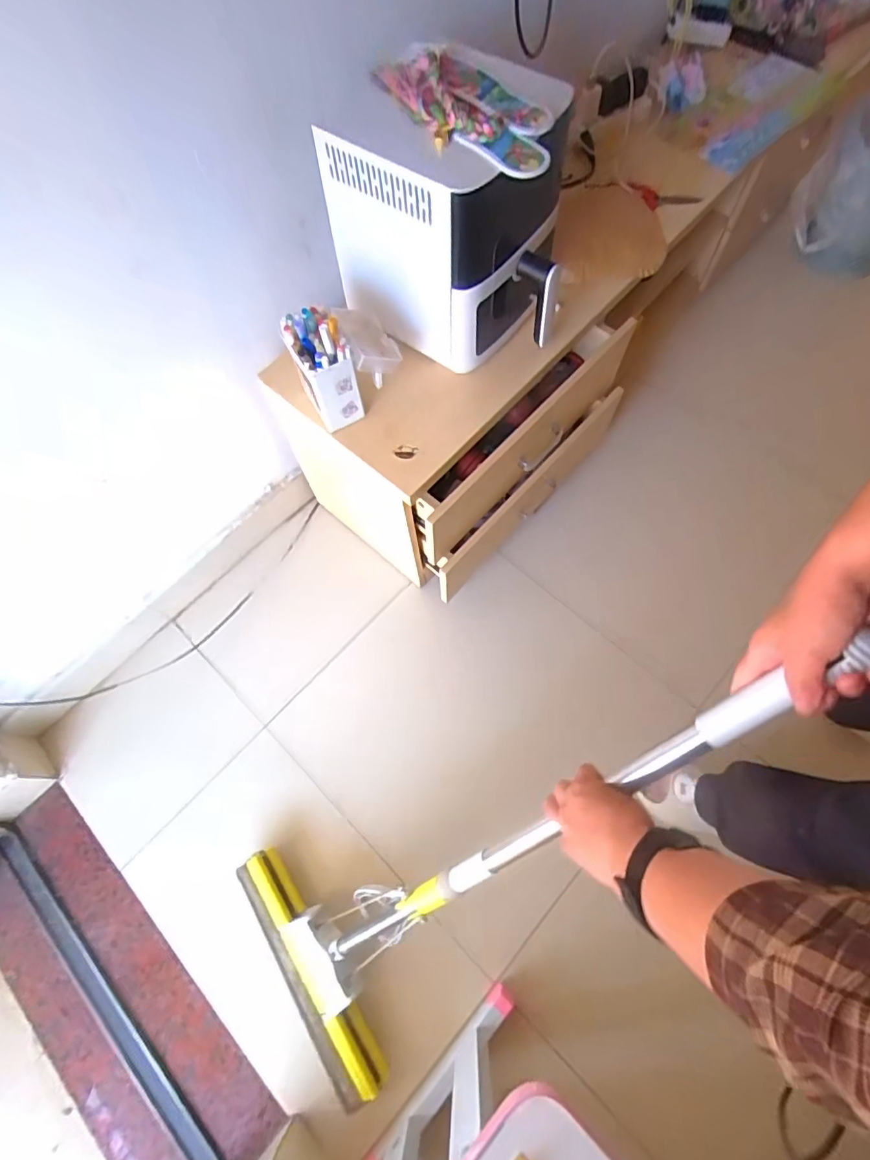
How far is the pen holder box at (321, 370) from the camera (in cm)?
74.9
